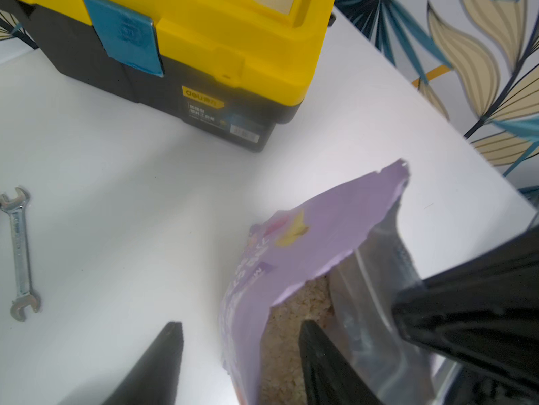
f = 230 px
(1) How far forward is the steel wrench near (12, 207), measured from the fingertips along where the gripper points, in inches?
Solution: 7
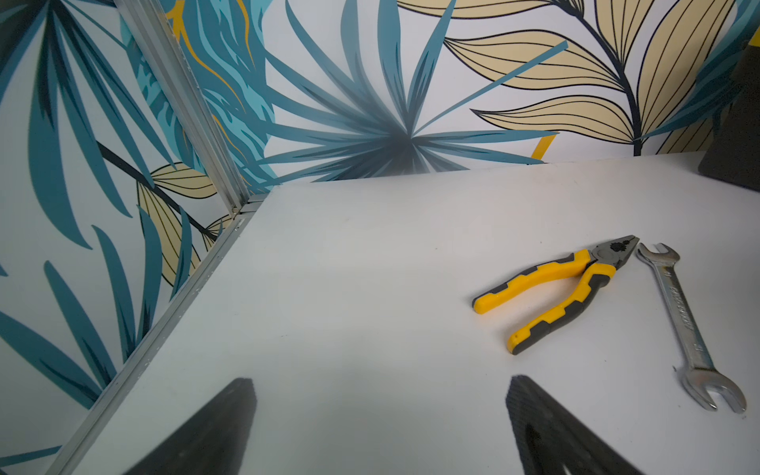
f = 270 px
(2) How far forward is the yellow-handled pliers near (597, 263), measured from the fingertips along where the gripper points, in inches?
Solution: 5
